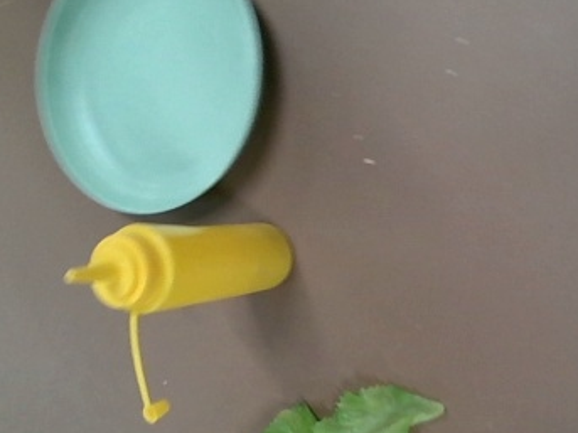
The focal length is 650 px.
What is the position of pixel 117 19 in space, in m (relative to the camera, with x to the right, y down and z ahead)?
(-0.129, -0.149, 0.524)

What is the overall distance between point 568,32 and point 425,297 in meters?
0.182

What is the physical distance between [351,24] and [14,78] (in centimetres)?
31.3

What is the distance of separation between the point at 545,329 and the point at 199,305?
254 millimetres

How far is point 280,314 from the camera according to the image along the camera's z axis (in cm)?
46.9

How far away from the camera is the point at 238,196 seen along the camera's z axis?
484mm

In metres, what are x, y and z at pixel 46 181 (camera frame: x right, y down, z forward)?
(-0.203, -0.029, 0.576)

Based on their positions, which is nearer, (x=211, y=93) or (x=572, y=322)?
(x=572, y=322)

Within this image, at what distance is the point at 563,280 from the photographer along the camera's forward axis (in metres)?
0.376

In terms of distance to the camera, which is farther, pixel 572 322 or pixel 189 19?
pixel 189 19

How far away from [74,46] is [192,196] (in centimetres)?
16.6

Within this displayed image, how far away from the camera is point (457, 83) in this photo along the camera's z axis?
406 millimetres

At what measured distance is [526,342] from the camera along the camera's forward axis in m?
0.387

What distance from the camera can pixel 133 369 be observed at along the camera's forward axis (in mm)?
537

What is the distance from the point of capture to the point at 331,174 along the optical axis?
448 millimetres

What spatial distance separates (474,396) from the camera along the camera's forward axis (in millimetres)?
402

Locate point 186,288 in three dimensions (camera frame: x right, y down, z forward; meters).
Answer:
(-0.055, 0.040, 0.358)

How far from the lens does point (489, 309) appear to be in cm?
39.7

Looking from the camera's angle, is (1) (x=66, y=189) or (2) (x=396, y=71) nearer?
(2) (x=396, y=71)

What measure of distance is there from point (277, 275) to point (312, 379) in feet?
0.263

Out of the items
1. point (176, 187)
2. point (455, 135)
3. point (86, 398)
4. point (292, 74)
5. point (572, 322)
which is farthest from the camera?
point (86, 398)

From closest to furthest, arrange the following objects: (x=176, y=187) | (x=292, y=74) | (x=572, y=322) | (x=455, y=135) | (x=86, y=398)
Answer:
(x=572, y=322), (x=455, y=135), (x=292, y=74), (x=176, y=187), (x=86, y=398)

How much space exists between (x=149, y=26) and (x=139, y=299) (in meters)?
0.254
